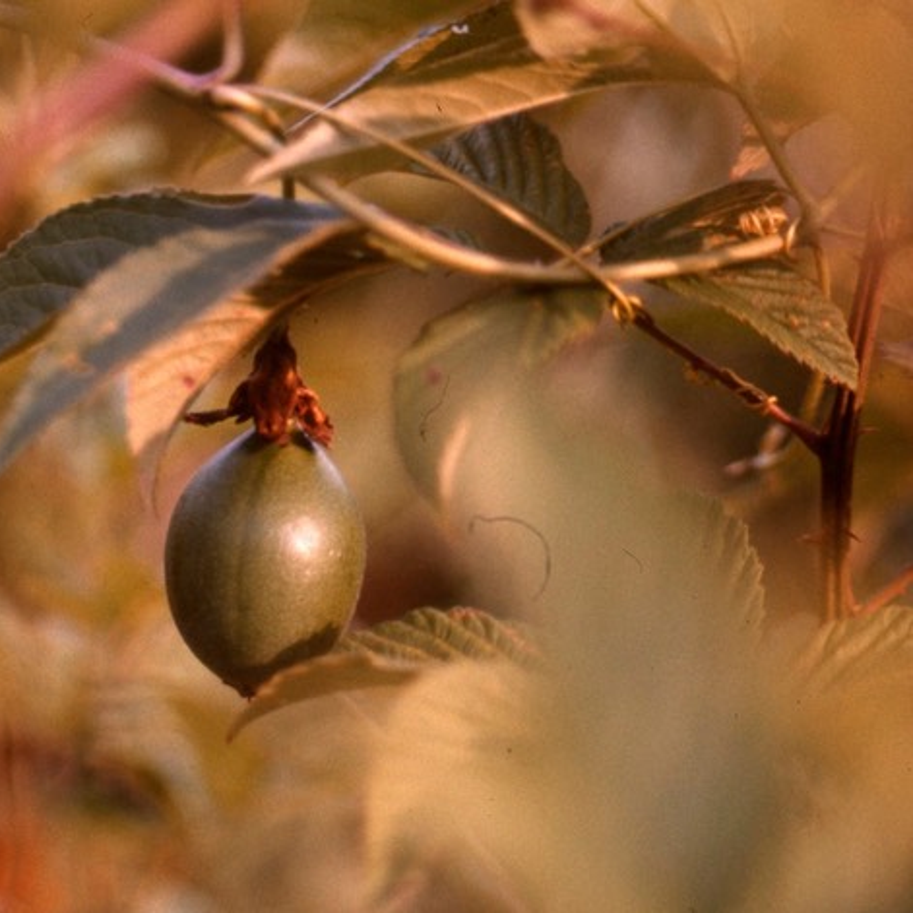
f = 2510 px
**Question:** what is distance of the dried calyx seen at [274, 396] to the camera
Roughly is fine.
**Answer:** 500 millimetres

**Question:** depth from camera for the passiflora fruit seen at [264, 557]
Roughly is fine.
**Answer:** 484 millimetres

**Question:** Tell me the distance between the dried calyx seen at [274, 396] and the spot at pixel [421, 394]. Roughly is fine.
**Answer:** 78 millimetres

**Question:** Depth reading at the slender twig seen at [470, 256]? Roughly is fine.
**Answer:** 436 millimetres

